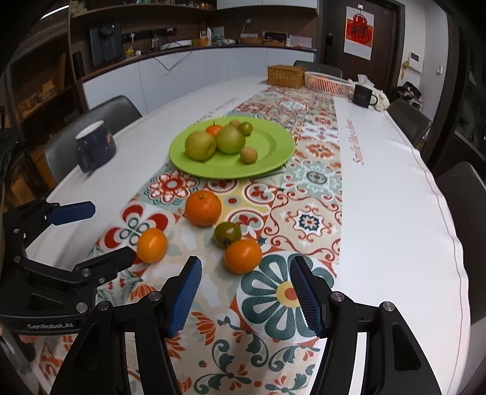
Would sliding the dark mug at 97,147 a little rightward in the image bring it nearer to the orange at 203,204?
yes
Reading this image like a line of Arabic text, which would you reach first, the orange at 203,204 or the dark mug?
the orange
